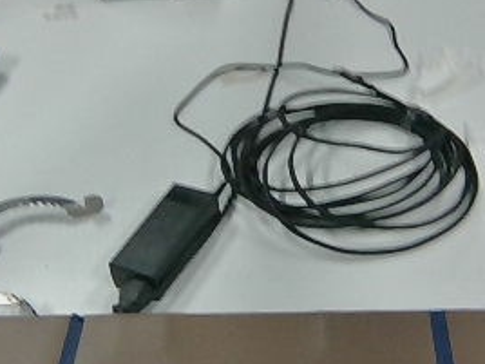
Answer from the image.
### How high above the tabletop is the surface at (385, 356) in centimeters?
about 7.6 cm

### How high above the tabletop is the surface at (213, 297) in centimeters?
about 0.0 cm

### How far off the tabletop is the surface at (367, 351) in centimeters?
about 7.5 cm

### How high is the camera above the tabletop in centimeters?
about 50.8 cm

